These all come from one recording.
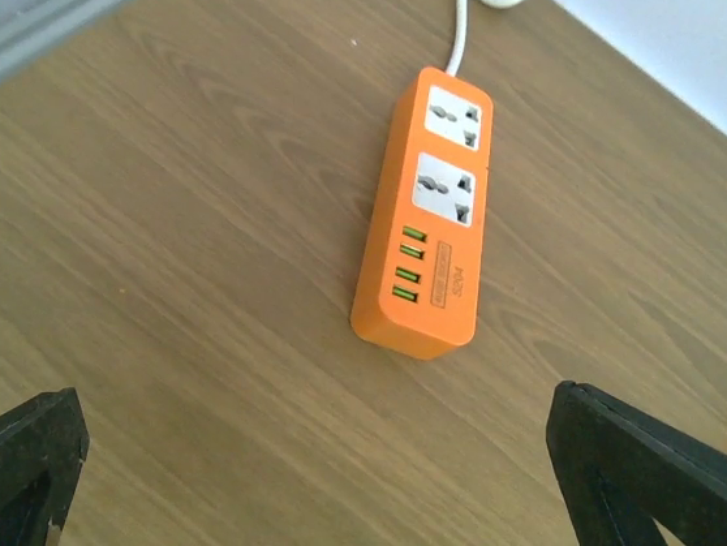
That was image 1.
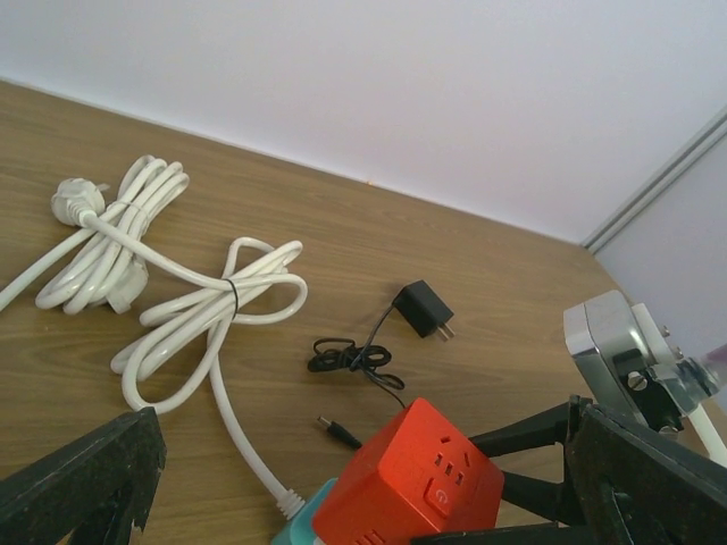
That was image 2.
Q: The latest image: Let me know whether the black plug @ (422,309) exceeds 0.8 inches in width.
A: Yes.
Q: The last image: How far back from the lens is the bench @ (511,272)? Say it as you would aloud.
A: Twenty-five inches.
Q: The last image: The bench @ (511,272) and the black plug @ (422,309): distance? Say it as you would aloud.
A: Ten inches.
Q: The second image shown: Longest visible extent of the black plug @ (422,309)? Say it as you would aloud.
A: Three inches.
